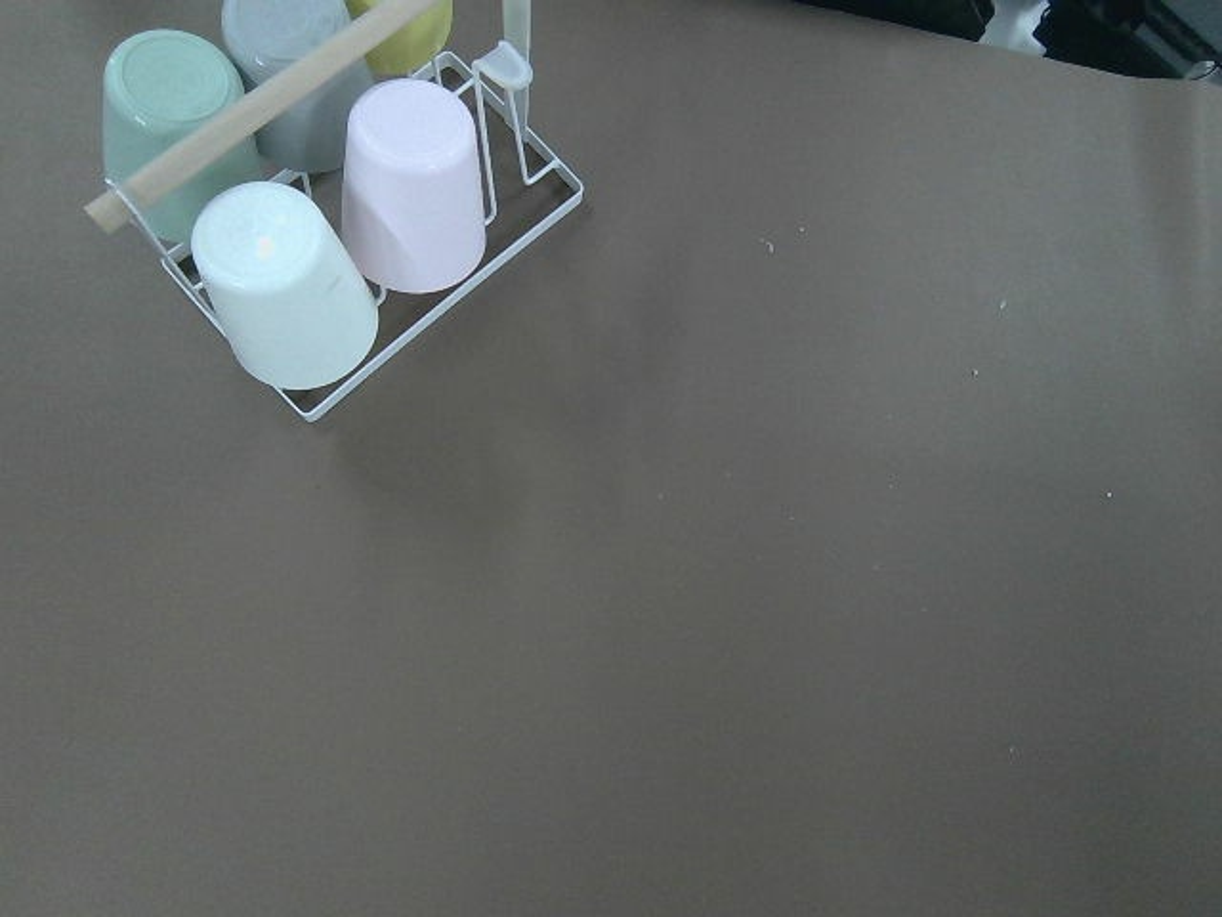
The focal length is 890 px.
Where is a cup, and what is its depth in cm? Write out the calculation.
Pixel: (291, 297)
Edges: (234, 187), (331, 380)
Apparent size = sqrt((331 - 234)**2 + (380 - 187)**2) = 216 px
True size ~ 10.3 cm
Depth = focal length * true size / apparent size = 890 * 10.3 / 216 = 42.4 cm
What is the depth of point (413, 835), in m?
0.49
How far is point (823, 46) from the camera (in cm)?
63.5
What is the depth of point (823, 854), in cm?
51.3
